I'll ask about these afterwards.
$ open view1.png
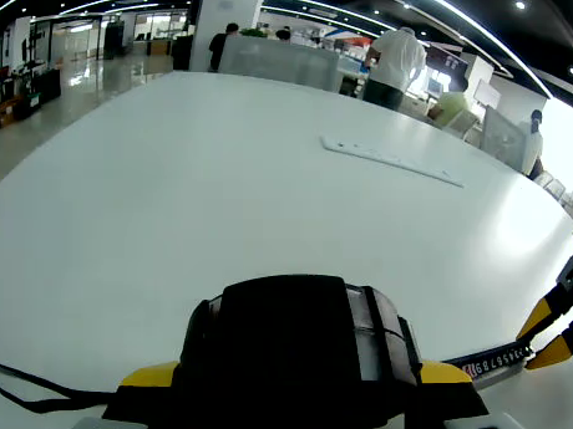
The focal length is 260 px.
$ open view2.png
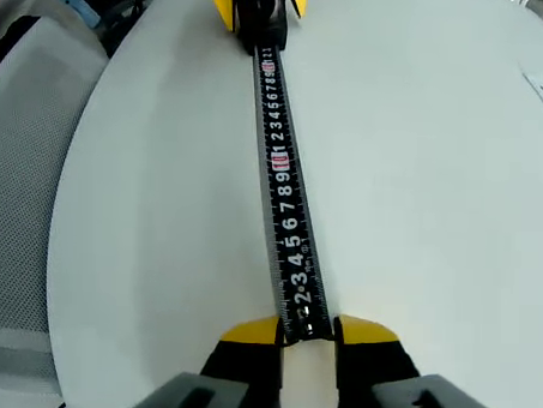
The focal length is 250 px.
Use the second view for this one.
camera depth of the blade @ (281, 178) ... 14.1 cm
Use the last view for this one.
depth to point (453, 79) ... 18.0 cm
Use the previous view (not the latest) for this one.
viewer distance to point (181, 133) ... 33.2 cm
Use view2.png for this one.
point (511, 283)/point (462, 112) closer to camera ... point (511, 283)
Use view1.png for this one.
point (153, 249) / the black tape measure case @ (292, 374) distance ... 15.5 cm
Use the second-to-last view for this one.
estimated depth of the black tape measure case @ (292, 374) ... 5.7 cm
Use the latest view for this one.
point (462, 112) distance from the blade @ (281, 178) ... 17.3 cm
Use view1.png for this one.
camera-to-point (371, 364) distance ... 5.9 cm
